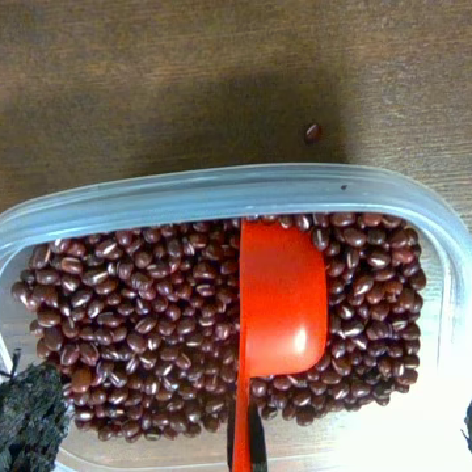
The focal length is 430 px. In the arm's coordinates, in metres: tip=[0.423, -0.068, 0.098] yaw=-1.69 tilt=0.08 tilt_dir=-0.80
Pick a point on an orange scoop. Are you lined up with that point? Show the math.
Orange scoop: at (281, 261)
Going straight down, the gripper lands at: (266, 297)
Offset right in the picture ≈ 0.005 m
Offset up in the picture ≈ 0.009 m
Picture right, in the arm's axes = (cos(yaw), sin(yaw)) = (cos(-1.69), sin(-1.69)) = (-0.119, -0.993)
Picture up, in the arm's axes = (-sin(yaw), cos(yaw)) = (0.993, -0.119)
Move = offset right · picture right + offset up · picture up = 0.005 · (-0.119, -0.993) + 0.009 · (0.993, -0.119) = (0.008, -0.006) m
Target = tip + move = (0.423, -0.068) + (0.008, -0.006) = (0.431, -0.074) m
Length of the move = √(0.008² + (-0.006)²) = 0.010 m
Lined up (within 0.02 m)? 0.010 < 0.02, so yes
